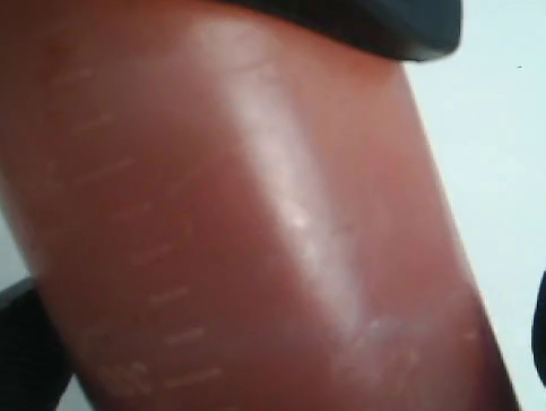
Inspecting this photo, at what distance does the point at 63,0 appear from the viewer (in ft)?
0.198

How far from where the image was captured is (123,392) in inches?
2.83

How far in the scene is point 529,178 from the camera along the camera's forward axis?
0.346 meters

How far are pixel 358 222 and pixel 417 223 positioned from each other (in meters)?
0.012

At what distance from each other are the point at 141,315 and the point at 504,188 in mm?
314

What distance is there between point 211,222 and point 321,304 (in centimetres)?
1.6

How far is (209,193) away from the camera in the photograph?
0.206 feet

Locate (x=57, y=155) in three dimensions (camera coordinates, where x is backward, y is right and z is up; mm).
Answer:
(-65, -25, 6)

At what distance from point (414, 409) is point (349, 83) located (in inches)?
1.64

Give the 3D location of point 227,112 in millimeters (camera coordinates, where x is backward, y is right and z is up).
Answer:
(-62, -5, 10)

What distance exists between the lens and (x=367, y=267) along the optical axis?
6.9cm

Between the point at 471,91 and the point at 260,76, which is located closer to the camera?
the point at 260,76

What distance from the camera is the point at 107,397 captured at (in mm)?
74

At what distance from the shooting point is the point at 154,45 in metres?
0.060

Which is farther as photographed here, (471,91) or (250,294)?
(471,91)

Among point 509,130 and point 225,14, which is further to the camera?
point 509,130

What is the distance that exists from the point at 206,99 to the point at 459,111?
1.132ft

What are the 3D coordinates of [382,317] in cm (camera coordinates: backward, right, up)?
(-7.0, 1.4, -1.4)

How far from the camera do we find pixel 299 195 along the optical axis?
0.065 metres

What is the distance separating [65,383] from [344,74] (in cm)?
6.7

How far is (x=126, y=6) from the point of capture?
6.0 centimetres
